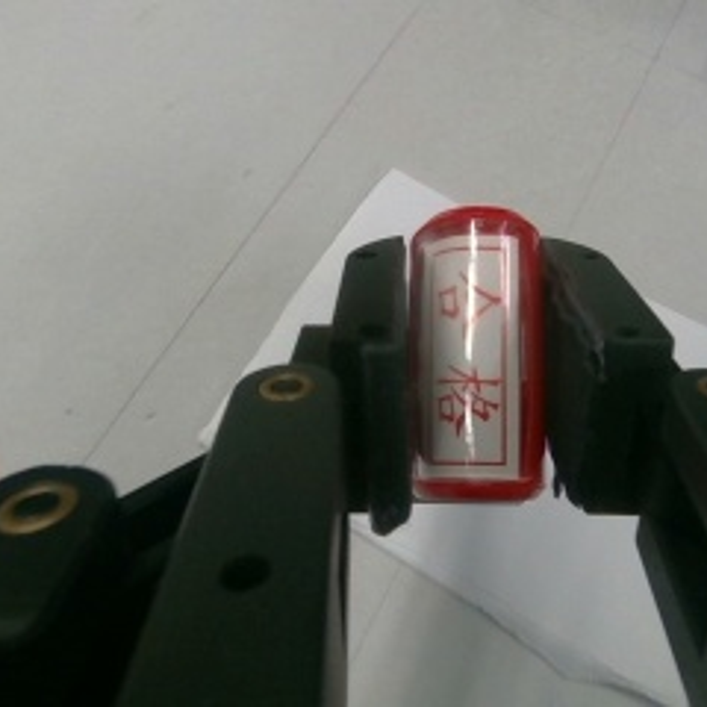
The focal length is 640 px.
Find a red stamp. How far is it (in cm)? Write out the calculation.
Pixel: (475, 360)
Edges: (475, 207), (475, 502)
Size in pixels = 502 - 207 = 295 px
Physical size ≈ 4.8 cm
Distance = focal length * physical size / size in pixels = 640 * 4.8 / 295 = 10.4 cm
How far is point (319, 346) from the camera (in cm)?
9.5
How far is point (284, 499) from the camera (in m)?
0.062
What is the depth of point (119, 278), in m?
0.201
